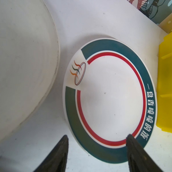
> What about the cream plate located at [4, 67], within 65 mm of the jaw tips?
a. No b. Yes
a.
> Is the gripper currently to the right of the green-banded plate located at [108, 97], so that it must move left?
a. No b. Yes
a.
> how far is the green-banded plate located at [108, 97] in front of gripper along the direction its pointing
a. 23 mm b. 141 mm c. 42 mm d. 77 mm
d.
